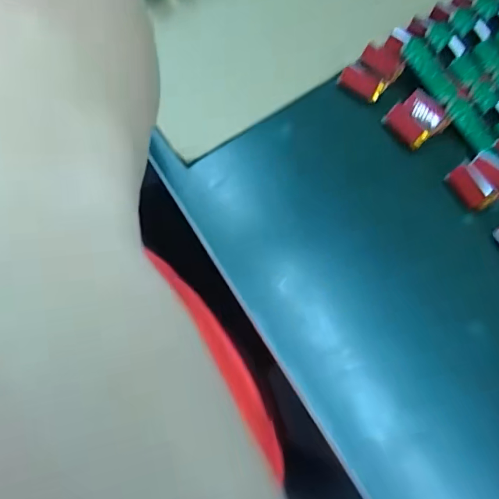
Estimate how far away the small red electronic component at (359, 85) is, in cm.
30.1
